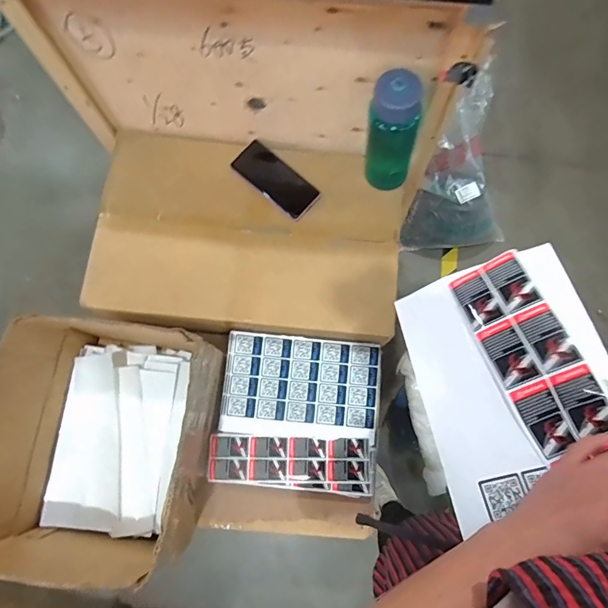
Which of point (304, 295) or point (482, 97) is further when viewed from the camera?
point (482, 97)

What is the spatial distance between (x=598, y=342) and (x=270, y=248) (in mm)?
549

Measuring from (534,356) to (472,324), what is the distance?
66 mm

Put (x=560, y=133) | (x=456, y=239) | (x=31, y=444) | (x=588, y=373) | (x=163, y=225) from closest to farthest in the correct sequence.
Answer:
(x=588, y=373)
(x=31, y=444)
(x=163, y=225)
(x=456, y=239)
(x=560, y=133)

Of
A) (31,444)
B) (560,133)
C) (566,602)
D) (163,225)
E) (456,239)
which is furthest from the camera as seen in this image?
(560,133)

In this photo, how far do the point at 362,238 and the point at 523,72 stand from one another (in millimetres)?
1413

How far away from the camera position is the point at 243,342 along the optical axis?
2.487ft

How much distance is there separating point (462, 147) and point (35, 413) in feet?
3.82

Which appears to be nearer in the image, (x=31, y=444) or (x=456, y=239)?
(x=31, y=444)

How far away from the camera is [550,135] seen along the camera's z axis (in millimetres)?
1479

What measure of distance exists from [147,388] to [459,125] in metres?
1.02

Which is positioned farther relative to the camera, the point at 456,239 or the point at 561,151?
the point at 561,151

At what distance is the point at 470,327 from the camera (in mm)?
412

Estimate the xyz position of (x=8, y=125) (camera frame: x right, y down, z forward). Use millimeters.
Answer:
(-1043, -625, 1570)

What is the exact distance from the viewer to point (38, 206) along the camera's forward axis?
64.73 inches

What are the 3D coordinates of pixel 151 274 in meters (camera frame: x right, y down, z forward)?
(-0.271, -0.050, 0.759)

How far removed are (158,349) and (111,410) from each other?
0.13 metres

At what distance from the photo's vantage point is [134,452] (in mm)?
675

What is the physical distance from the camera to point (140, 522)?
65.7 centimetres

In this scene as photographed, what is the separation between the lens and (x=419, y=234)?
50.77 inches

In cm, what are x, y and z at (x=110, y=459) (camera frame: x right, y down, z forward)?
(-31.6, 25.7, 67.7)

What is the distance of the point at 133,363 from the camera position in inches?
29.49

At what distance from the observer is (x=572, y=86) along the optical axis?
1576mm
